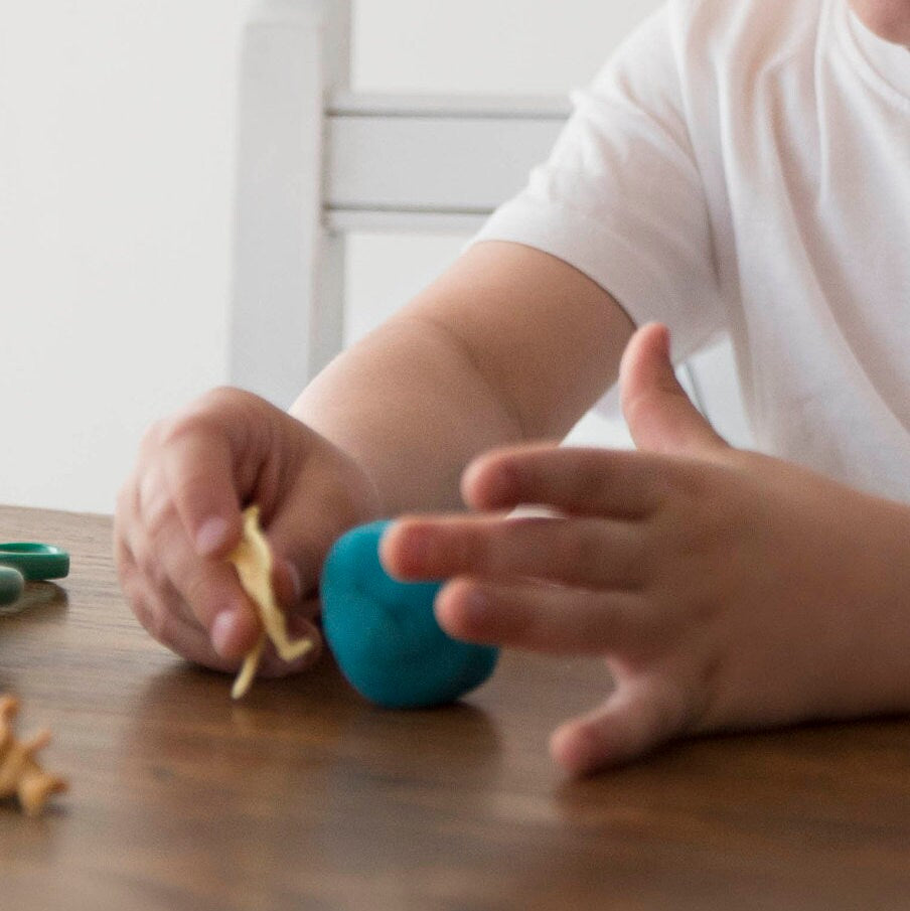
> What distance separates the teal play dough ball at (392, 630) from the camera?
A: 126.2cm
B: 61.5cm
B
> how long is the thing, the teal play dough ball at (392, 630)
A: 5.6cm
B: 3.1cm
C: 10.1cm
A
